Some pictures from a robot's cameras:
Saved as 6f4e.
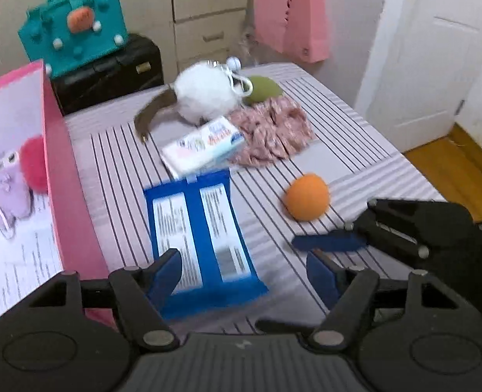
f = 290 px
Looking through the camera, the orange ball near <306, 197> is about 24.8 cm away.
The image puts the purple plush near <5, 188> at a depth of 22.7 cm.
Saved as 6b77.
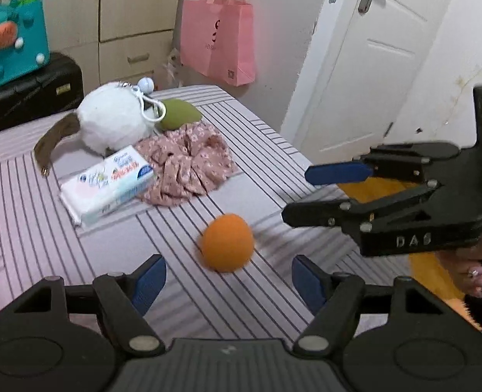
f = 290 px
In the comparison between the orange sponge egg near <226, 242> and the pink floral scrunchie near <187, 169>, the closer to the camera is the orange sponge egg.
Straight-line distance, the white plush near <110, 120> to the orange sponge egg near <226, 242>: 15.6 cm.
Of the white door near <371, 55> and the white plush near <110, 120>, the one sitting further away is the white door.
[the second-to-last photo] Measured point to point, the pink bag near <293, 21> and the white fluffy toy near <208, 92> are 70.1 cm apart.
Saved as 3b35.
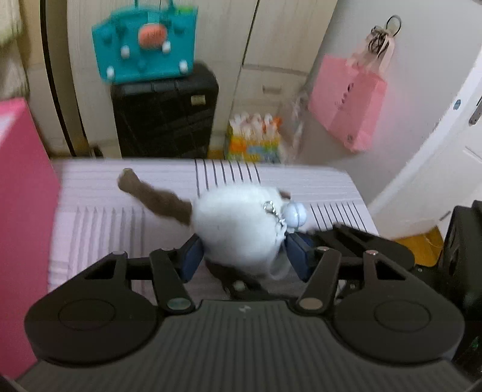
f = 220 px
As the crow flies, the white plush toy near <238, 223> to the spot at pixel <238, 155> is 96.7 cm.
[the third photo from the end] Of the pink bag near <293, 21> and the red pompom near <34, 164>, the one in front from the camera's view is the red pompom.
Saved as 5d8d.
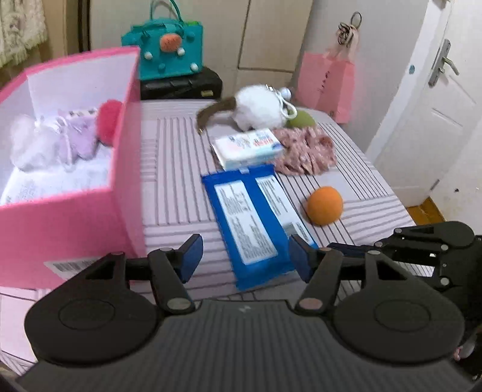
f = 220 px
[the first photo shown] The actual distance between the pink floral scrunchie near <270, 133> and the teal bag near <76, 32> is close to 66.3 cm.
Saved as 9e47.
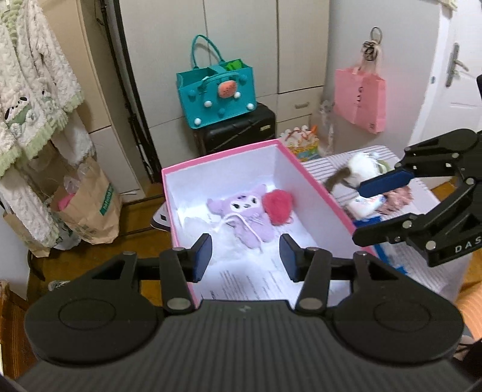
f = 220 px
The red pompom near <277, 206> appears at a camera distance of 36.7 cm.
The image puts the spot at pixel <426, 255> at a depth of 10.4 cm.
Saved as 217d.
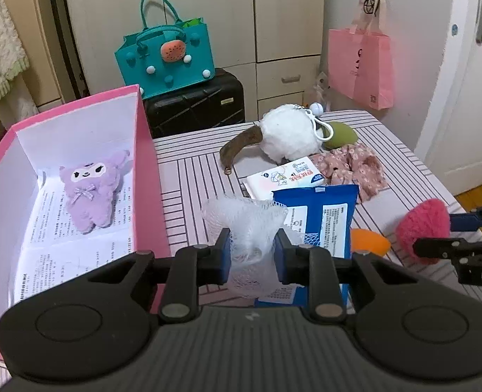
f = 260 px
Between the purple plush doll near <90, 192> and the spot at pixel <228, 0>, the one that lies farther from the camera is the spot at pixel <228, 0>.
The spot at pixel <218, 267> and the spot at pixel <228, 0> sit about 101.8 cm from each other.
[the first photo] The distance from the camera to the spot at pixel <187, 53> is 108.6 cm.
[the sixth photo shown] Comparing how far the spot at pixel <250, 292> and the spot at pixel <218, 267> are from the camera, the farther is the spot at pixel <250, 292>.
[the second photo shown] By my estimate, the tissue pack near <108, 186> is 22.4 cm from the camera.
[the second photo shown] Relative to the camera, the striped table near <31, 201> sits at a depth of 21.7 cm.
